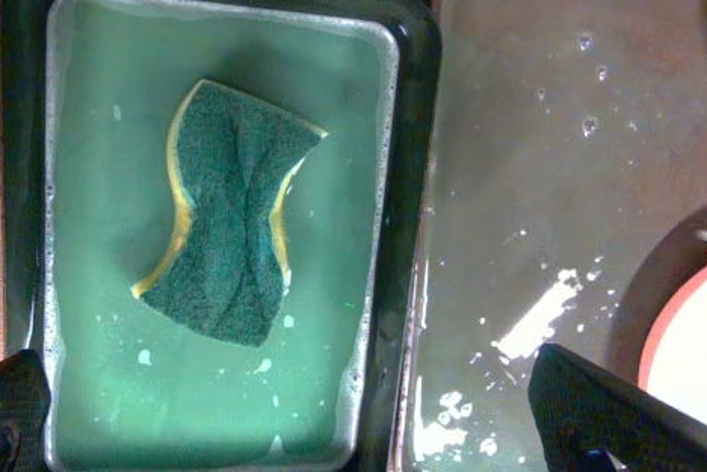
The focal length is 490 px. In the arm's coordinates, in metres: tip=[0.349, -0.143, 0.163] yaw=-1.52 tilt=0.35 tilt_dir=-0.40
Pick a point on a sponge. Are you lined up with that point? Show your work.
Sponge: pixel (228, 215)
Where the gripper would land: (244, 227)
Gap right in the picture ≈ -0.008 m
Gap up in the picture ≈ 0.006 m
Picture right, in the arm's axes = (cos(yaw), sin(yaw)) = (cos(-1.52), sin(-1.52)) = (0.051, -0.999)
Picture up, in the arm's axes = (-sin(yaw), cos(yaw)) = (0.999, 0.051)
Move = gap right × picture right + gap up × picture up = -0.008 × (0.051, -0.999) + 0.006 × (0.999, 0.051) = (0.006, 0.008) m
New position = tip + move = (0.349, -0.143) + (0.006, 0.008) = (0.355, -0.135) m
Length of the move = √(0.006² + 0.008²) = 0.010 m
Lined up (within 0.02 m)? 0.010 < 0.02, so yes
